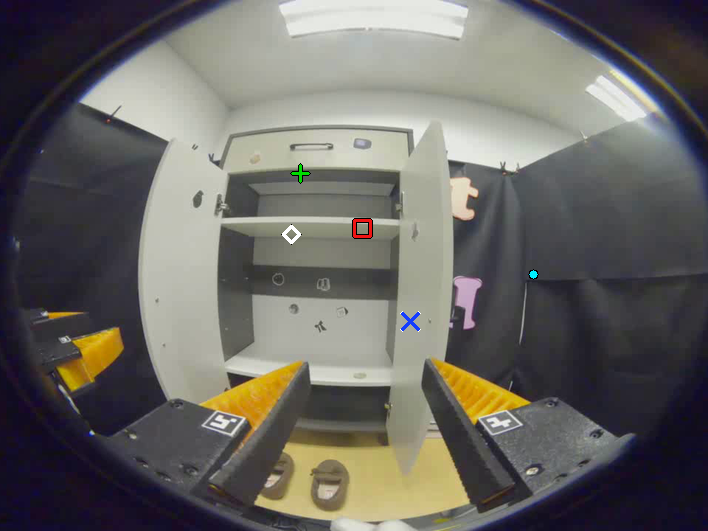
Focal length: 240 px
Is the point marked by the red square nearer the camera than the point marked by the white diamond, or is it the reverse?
Of the point marked by the red square and the point marked by the white diamond, nearest the camera position is the point marked by the red square.
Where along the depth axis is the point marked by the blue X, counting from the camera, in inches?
The photo places the point marked by the blue X at a depth of 17.3 in.
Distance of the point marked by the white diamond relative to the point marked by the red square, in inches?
The point marked by the red square and the point marked by the white diamond sit about 10.0 in from each other.
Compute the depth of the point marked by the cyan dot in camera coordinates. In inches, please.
The camera is separated from the point marked by the cyan dot by 37.5 in.
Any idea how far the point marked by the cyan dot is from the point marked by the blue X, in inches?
Straight-line distance, the point marked by the cyan dot to the point marked by the blue X: 37.9 in.
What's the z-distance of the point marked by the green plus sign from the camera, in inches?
The range from the camera to the point marked by the green plus sign is 23.7 in.
